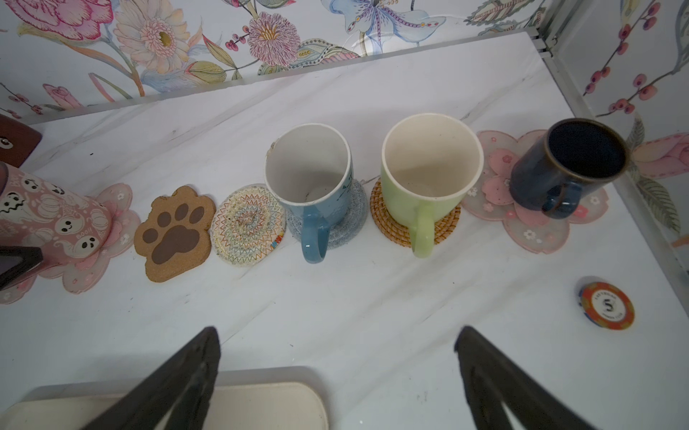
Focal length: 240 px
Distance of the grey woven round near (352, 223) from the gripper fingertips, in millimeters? Looks like 208 mm.
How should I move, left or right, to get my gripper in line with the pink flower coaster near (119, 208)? Hmm, left.
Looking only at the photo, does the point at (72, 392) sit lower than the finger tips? Yes.
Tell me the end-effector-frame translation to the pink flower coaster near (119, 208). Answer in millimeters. The TCP reaches the pink flower coaster near (119, 208) after a tool-frame translation of 325 mm to the left, 85 mm down and 267 mm forward.
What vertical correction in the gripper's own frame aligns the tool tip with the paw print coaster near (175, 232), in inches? The up/down offset of the paw print coaster near (175, 232) from the tool axis, in the gripper frame, is 3.8 in down.
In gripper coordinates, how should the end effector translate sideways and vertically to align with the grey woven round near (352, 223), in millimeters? Aligning the claw with the grey woven round near (352, 223) in the gripper frame takes 24 mm to the right and 68 mm down.
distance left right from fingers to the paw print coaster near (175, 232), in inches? That's 8.6 in to the left.
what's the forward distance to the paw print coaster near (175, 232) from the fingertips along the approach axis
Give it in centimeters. Estimated 22.1 cm.
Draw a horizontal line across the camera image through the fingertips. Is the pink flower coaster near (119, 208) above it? Yes.
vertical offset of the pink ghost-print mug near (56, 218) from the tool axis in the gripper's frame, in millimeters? The up/down offset of the pink ghost-print mug near (56, 218) from the tool axis, in the end effector's frame, is 57 mm down.
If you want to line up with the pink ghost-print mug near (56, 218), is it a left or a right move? Left, judging by the image.
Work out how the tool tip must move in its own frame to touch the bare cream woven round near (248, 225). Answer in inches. Move 4.4 in to the left, 3.2 in down and 8.4 in forward.
